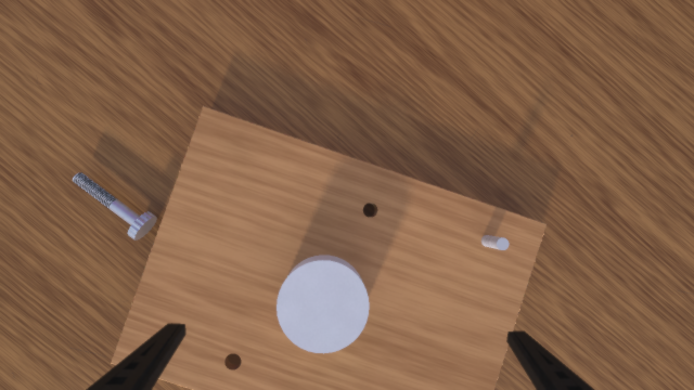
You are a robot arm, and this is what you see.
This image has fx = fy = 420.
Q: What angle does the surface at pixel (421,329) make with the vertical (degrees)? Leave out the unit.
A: 90
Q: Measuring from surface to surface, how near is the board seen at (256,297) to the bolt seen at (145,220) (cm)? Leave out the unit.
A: 0.5
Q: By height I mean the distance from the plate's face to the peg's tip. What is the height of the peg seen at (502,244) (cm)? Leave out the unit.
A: 1.9
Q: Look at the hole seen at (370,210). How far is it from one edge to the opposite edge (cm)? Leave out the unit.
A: 0.7
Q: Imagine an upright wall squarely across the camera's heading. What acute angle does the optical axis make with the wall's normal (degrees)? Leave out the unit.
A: 87
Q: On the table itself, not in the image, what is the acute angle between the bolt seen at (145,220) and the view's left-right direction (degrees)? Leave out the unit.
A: 37
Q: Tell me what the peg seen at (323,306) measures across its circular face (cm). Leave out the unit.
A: 3.9
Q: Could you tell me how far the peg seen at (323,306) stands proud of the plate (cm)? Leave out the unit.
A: 2.0
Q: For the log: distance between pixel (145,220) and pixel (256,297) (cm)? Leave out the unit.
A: 6.3
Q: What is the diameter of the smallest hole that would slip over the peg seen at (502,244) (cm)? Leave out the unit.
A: 0.6
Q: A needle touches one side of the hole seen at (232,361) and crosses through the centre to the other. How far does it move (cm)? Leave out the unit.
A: 0.8
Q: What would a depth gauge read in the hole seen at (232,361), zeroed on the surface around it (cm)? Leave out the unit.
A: 0.6
